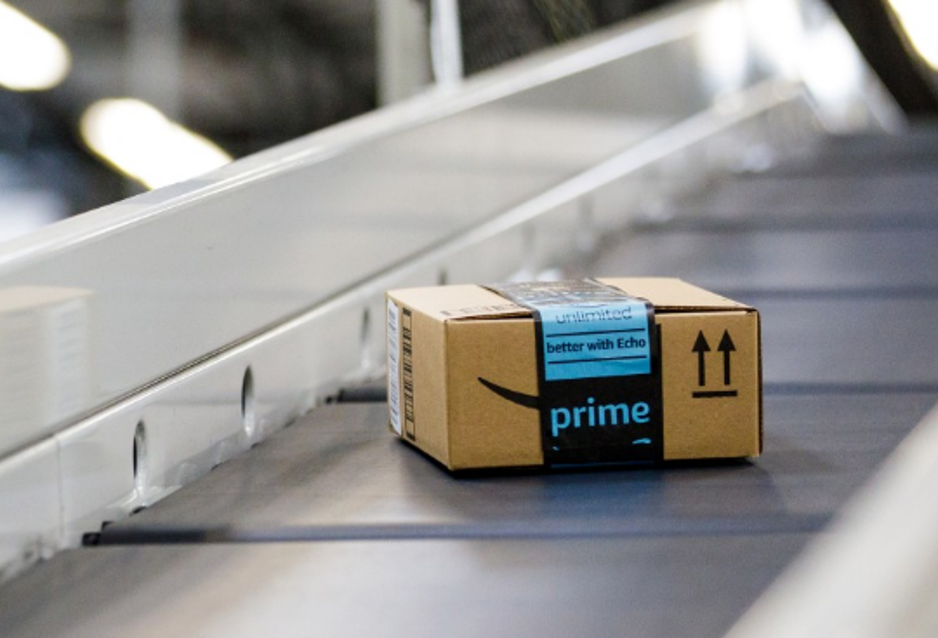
The physical length of the cardboard box at (586, 418) comes to roughly 0.23m.
Regardless of how they appear in the image, the bigger of the white shipping label at (393, 367) and the blue sticker at (594, 339) is the white shipping label.
